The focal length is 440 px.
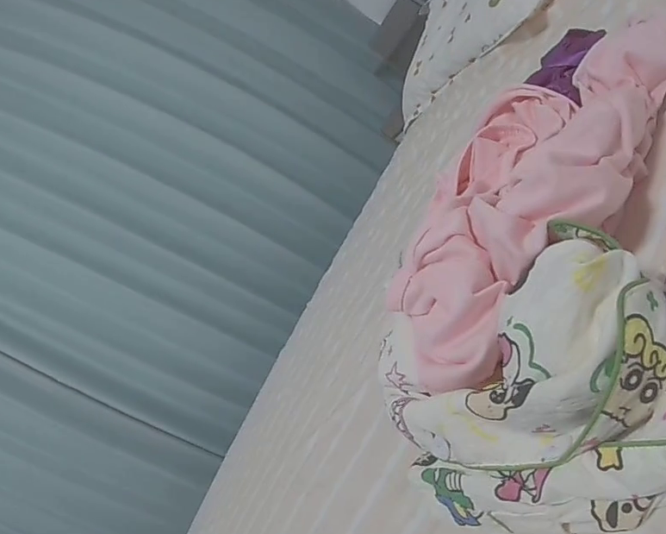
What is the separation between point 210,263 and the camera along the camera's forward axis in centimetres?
156.6

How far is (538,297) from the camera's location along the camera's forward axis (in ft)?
0.609

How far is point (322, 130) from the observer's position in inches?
65.82

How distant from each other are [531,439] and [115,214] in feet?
5.213

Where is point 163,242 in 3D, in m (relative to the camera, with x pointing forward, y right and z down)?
(1.541, -0.577, -0.101)

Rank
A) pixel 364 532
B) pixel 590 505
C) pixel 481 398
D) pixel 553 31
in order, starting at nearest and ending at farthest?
pixel 590 505 < pixel 481 398 < pixel 364 532 < pixel 553 31

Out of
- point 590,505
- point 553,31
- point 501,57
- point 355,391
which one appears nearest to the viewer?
point 590,505

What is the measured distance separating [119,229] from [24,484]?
101.6 centimetres

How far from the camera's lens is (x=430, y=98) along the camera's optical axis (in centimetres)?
119.2

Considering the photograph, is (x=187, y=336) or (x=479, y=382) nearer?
(x=479, y=382)

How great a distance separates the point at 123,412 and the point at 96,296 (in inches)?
16.49

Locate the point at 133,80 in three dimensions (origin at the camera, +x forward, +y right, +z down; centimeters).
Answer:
(153.6, -67.8, -67.5)

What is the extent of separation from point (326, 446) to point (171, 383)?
1.162 metres

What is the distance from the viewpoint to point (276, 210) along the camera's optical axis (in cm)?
162.0

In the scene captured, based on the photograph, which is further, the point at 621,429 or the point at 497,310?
the point at 497,310

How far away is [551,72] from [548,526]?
0.367 metres

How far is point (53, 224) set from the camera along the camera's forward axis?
4.804 ft

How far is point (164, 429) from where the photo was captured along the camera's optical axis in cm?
149.2

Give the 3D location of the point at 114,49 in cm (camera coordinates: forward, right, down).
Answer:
(152.2, -75.3, -79.9)

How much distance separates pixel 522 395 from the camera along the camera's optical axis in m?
0.173

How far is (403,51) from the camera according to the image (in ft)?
5.286

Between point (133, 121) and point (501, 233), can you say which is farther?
point (133, 121)

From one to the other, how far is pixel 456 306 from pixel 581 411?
0.102 meters
